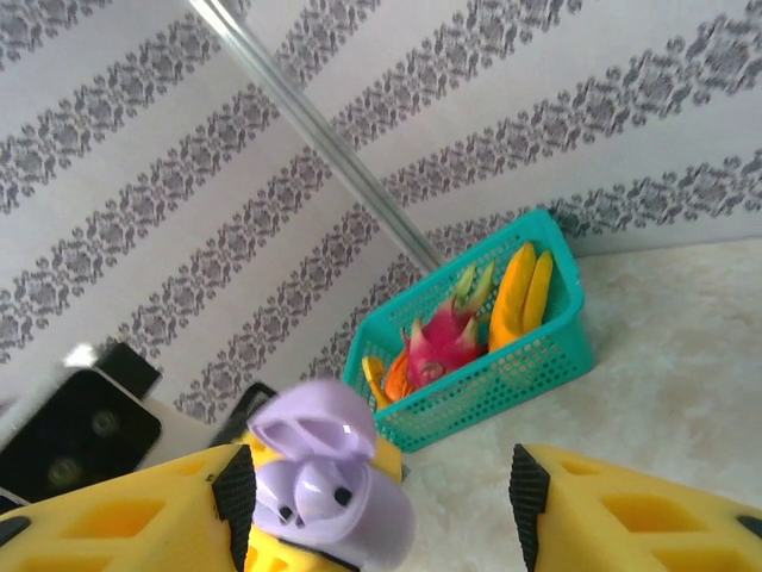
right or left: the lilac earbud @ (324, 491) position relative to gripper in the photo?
left
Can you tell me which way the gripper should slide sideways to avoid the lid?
right
